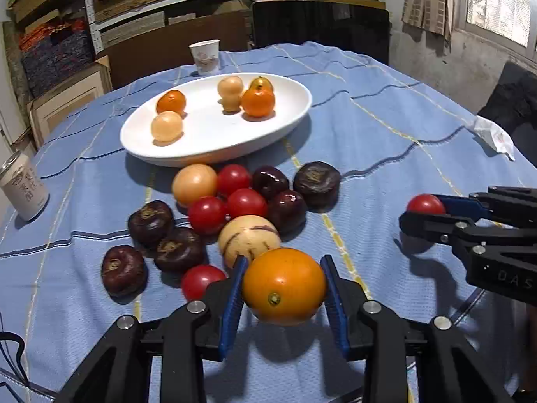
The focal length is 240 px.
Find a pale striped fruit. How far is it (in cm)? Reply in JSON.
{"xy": [248, 239], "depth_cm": 14.1}
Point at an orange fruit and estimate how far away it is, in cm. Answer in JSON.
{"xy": [285, 287], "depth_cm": 8.8}
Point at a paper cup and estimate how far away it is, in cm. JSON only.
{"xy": [205, 57], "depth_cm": 46.8}
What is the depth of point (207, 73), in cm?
50.1
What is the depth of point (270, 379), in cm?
10.9
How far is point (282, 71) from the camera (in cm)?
47.5
